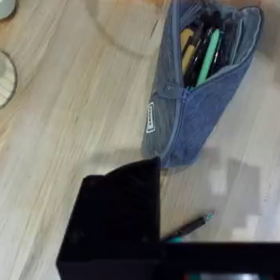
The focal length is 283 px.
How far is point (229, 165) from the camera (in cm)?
39.3
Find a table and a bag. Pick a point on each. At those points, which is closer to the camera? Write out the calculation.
Table: at (55, 148), depth ≈ 39.7 cm
Bag: at (198, 93), depth ≈ 32.4 cm
Depths: 32.4 < 39.7
Closer to the camera: bag
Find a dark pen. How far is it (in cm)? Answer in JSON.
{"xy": [190, 226], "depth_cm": 37.6}
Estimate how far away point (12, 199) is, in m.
0.389
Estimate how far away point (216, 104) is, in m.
0.359
